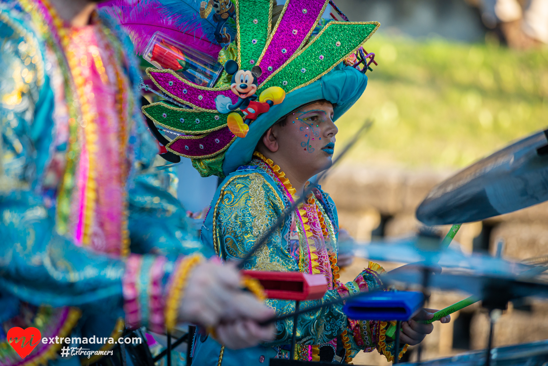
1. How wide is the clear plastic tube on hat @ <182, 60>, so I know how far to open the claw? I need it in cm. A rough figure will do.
That'd be about 7 cm.
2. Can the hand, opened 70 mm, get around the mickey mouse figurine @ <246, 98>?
no
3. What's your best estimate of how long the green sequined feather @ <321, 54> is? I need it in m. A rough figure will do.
That's around 0.33 m.
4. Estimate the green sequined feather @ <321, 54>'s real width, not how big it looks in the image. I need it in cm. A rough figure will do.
Close to 8 cm.
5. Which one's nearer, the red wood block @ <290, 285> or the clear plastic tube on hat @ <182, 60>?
Going with the red wood block.
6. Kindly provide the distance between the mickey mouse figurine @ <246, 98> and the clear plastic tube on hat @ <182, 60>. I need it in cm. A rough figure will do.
Just about 22 cm.
